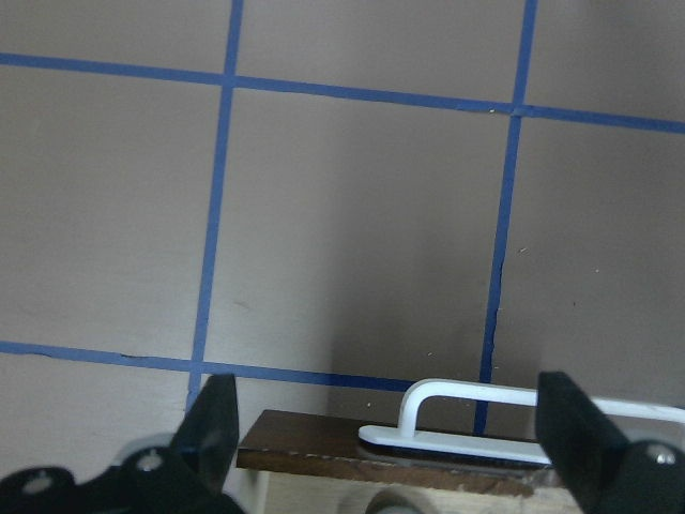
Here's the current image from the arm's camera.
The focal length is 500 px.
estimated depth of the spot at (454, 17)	16.4 in
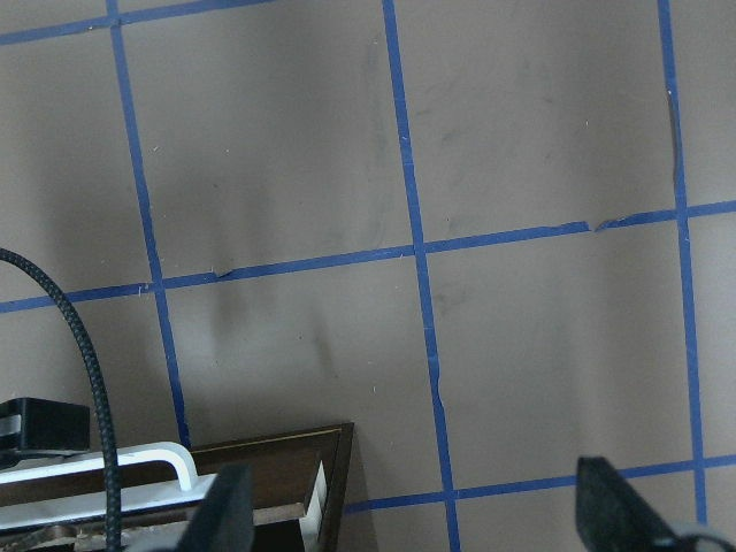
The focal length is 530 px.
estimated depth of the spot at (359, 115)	18.7 in
